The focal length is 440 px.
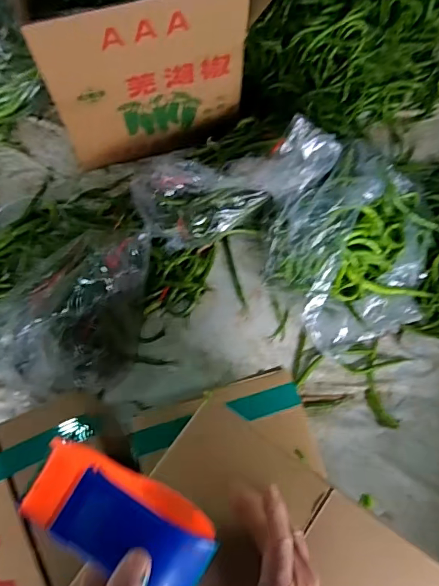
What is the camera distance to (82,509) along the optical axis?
318 millimetres

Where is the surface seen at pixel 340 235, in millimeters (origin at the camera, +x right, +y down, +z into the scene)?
(289, -133, 1079)

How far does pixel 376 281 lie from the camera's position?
1176 millimetres

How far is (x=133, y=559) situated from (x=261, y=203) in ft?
3.314

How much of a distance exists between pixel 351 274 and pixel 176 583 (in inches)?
35.99

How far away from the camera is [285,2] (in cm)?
148.8

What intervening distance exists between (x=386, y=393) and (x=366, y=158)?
62.1 centimetres

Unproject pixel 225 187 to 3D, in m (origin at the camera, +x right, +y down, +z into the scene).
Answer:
(0.013, -0.273, 1.178)

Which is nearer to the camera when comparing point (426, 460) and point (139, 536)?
point (139, 536)

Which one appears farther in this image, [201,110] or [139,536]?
[201,110]

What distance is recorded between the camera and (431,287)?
3.894 ft

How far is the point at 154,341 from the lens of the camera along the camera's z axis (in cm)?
118.6

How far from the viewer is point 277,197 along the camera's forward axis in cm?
116.0

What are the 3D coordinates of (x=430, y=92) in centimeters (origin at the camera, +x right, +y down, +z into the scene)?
(69.0, -65.1, 151.9)

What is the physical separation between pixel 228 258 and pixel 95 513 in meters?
1.000

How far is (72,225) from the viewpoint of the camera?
4.290ft

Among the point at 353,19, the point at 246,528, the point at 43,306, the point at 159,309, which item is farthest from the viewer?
the point at 353,19

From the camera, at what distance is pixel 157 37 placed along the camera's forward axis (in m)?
1.041

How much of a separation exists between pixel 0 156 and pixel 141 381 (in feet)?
2.912

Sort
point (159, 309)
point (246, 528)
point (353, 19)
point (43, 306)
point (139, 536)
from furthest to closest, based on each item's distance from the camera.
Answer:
point (353, 19) > point (159, 309) > point (43, 306) > point (246, 528) > point (139, 536)

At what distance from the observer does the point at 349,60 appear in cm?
146.7

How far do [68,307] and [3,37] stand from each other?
839 mm
